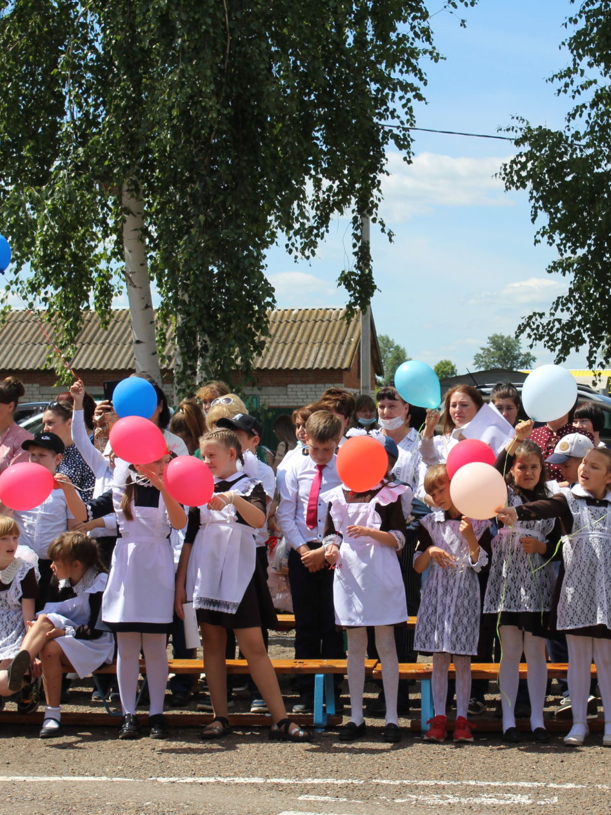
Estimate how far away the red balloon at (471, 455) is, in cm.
584.4
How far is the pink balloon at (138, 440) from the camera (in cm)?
560.5
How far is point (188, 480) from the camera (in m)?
5.523
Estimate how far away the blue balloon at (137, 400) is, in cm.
673.0
